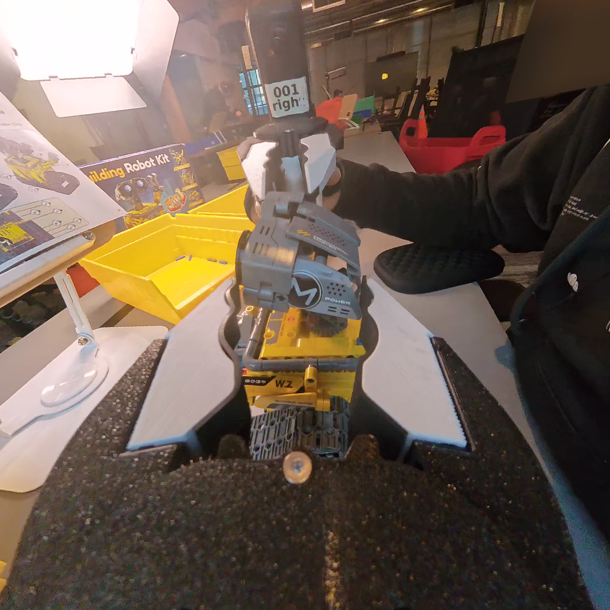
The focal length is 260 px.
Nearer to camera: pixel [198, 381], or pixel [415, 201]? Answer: pixel [198, 381]
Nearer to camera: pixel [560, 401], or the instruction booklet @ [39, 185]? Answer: pixel [560, 401]
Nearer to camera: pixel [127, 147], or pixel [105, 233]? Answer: pixel [105, 233]
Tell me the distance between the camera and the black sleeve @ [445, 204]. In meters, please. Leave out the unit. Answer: 0.344
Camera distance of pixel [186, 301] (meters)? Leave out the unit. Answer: 0.368
